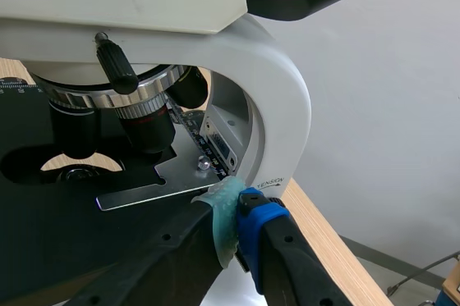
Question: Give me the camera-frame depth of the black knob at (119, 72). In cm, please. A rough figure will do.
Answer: 10 centimeters

